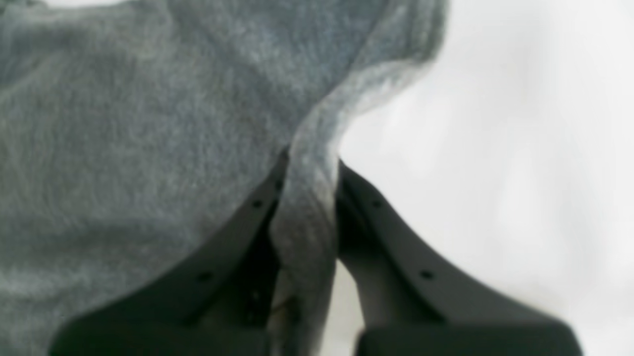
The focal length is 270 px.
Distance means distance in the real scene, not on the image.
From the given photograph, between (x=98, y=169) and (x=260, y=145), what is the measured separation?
3.09 inches

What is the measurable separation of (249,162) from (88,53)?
97 millimetres

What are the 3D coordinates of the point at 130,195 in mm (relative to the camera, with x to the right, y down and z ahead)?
(-89, 8, 128)

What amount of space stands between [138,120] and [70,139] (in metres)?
0.034

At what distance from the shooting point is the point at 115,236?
130mm

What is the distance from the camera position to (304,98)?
0.127 m

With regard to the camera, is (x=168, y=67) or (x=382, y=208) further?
(x=168, y=67)

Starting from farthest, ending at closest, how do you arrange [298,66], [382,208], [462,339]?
[298,66]
[382,208]
[462,339]

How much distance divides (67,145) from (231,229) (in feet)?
0.382

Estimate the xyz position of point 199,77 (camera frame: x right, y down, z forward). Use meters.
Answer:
(-0.057, -0.049, 0.131)

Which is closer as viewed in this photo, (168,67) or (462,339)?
(462,339)

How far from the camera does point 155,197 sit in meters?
0.129

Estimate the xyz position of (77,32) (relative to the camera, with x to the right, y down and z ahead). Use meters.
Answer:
(-0.119, -0.072, 0.132)

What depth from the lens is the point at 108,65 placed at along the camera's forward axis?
0.430 ft

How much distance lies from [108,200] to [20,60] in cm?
8.8

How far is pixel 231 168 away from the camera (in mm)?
130

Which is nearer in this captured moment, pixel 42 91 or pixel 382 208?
pixel 382 208

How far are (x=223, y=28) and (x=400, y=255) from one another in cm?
12.9

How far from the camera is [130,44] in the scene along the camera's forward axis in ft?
0.434

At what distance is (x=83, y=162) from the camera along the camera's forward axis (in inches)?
5.08

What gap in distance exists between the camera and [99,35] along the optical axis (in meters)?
0.132

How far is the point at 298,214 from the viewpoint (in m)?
0.086

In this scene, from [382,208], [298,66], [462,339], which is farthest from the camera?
[298,66]
